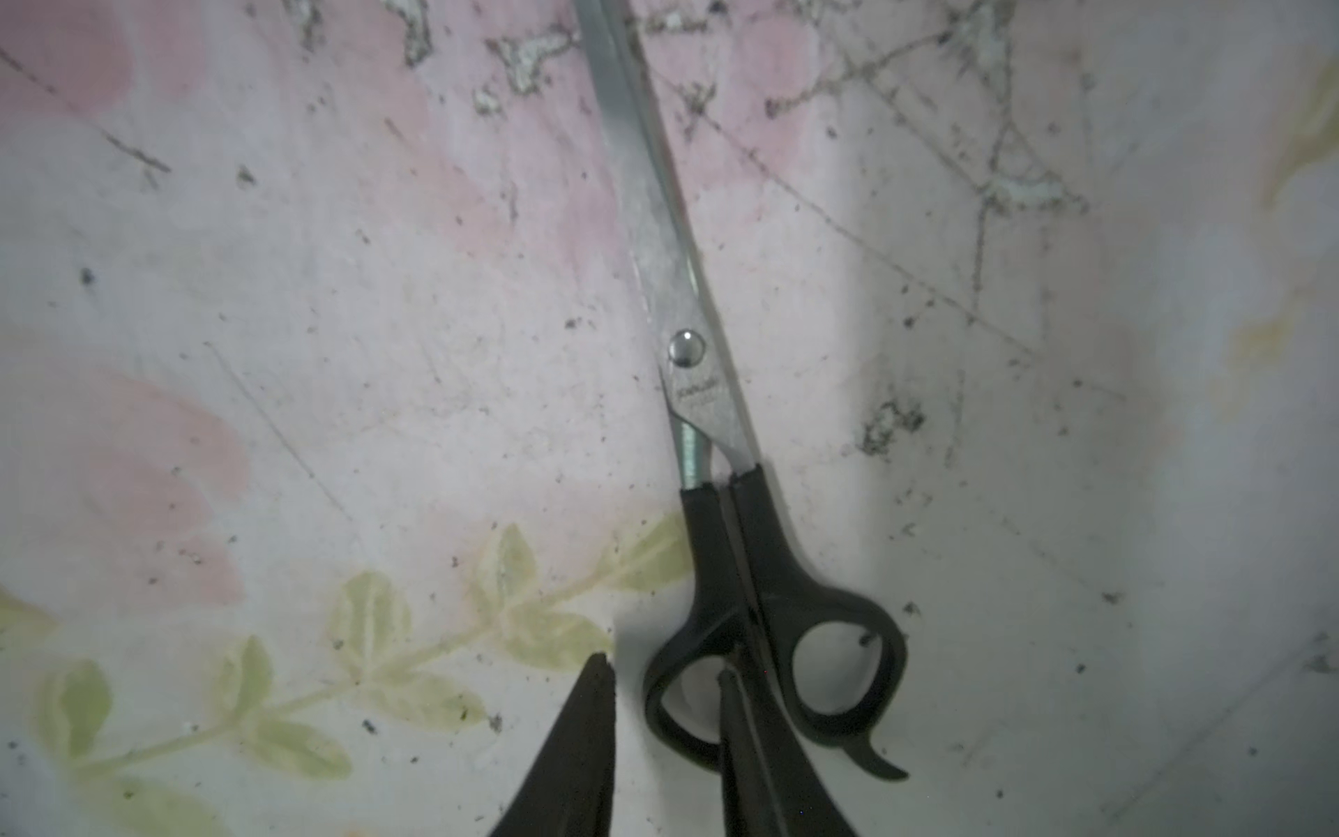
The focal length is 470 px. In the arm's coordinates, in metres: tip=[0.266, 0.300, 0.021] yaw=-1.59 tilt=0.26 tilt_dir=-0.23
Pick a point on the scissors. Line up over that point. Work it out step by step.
Scissors: pixel (760, 602)
Going straight down, the gripper lands at: (664, 661)
Offset right in the picture ≈ 0.020 m
Offset up in the picture ≈ 0.013 m
Picture right, in the arm's axes = (cos(yaw), sin(yaw)) = (cos(-1.59), sin(-1.59)) = (-0.019, -1.000)
Picture up, in the arm's axes = (-sin(yaw), cos(yaw)) = (1.000, -0.019)
Move = offset right * picture right + offset up * picture up = 0.020 * (-0.019, -1.000) + 0.013 * (1.000, -0.019) = (0.013, -0.020) m
New position = tip + move = (0.266, 0.300) + (0.013, -0.020) = (0.279, 0.280) m
Length of the move = sqrt(0.013^2 + (-0.020)^2) = 0.024 m
Lined up to begin with (within 0.02 m)? 0.024 >= 0.02, so no
